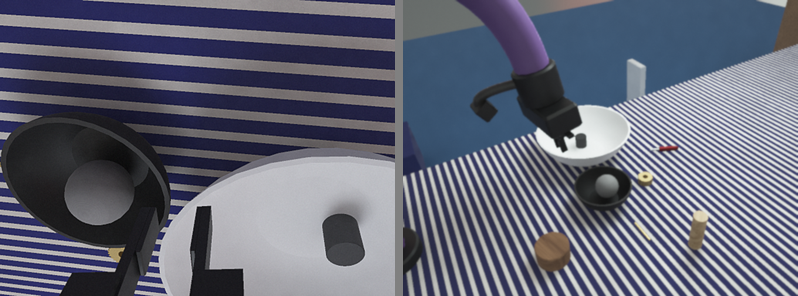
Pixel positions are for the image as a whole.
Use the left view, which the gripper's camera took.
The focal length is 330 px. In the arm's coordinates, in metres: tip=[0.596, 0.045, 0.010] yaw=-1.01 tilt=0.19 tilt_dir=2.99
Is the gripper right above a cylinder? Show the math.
Cylinder: at (343, 240)
Going straight down, the gripper lands at: (214, 114)
Error right in the picture ≈ 0.081 m
Error up in the picture ≈ -0.070 m
Picture right, in the arm's axes = (cos(yaw), sin(yaw)) = (cos(-1.01), sin(-1.01)) = (0.532, -0.847)
Picture up, in the arm's axes = (-sin(yaw), cos(yaw)) = (0.847, 0.532)
Move = error right × picture right + error up × picture up = 0.081 × (0.532, -0.847) + (-0.070) × (0.847, 0.532) = (-0.016, -0.106) m
Goal = tip + move = (0.596, 0.045) + (-0.016, -0.106) = (0.580, -0.061) m
Distance to move = √((-0.016)² + (-0.106)²) = 0.107 m
Lined up (within 0.02 m)? 0.107 ≥ 0.02, so no
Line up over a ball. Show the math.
Ball: at (99, 192)
Going straight down, the gripper lands at: (214, 114)
Error right in the picture ≈ -0.060 m
Error up in the picture ≈ -0.031 m
Picture right, in the arm's axes = (cos(yaw), sin(yaw)) = (cos(-1.01), sin(-1.01)) = (0.532, -0.847)
Picture up, in the arm's axes = (-sin(yaw), cos(yaw)) = (0.847, 0.532)
Move = error right × picture right + error up × picture up = -0.060 × (0.532, -0.847) + (-0.031) × (0.847, 0.532) = (-0.058, 0.034) m
Goal = tip + move = (0.596, 0.045) + (-0.058, 0.034) = (0.538, 0.079) m
Distance to move = √((-0.058)² + 0.034²) = 0.067 m
Lined up before moving (within 0.02 m)? 0.067 ≥ 0.02, so no
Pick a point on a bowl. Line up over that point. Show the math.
Bowl: at (293, 211)
Going straight down, the gripper lands at: (214, 114)
Error right in the picture ≈ 0.052 m
Error up in the picture ≈ -0.070 m
Picture right, in the arm's axes = (cos(yaw), sin(yaw)) = (cos(-1.01), sin(-1.01)) = (0.532, -0.847)
Picture up, in the arm's axes = (-sin(yaw), cos(yaw)) = (0.847, 0.532)
Move = error right × picture right + error up × picture up = 0.052 × (0.532, -0.847) + (-0.070) × (0.847, 0.532) = (-0.032, -0.081) m
Goal = tip + move = (0.596, 0.045) + (-0.032, -0.081) = (0.564, -0.036) m
Distance to move = √((-0.032)² + (-0.081)²) = 0.087 m
Lined up before moving (within 0.02 m)? 0.087 ≥ 0.02, so no
